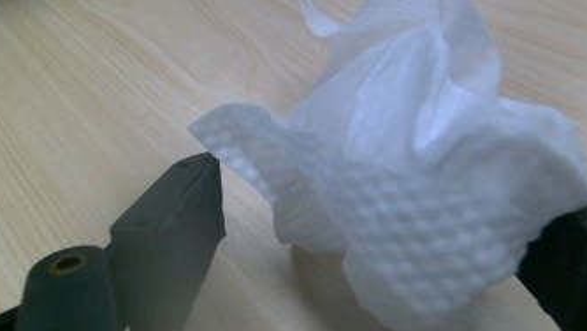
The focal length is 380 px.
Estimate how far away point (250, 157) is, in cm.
8.0
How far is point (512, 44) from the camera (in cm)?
16.9
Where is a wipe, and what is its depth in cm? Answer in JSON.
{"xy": [417, 173], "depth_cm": 6.6}
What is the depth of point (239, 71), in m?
0.164
